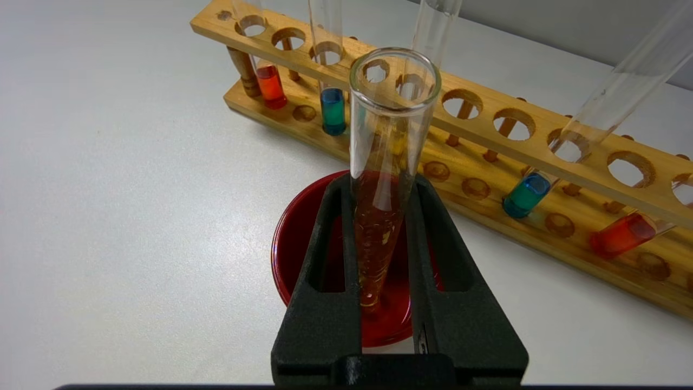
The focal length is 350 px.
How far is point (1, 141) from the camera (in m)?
0.301
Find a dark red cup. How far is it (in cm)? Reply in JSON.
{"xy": [293, 238], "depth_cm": 16.9}
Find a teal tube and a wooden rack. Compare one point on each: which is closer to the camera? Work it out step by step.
Teal tube: pixel (525, 195), depth ≈ 22.4 cm
Wooden rack: pixel (487, 179), depth ≈ 25.8 cm
Compare the depths: 22.4 < 25.8
Closer to the camera: teal tube
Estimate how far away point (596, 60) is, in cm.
33.9
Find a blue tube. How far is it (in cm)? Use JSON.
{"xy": [332, 111], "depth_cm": 25.9}
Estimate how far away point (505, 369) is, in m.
0.076
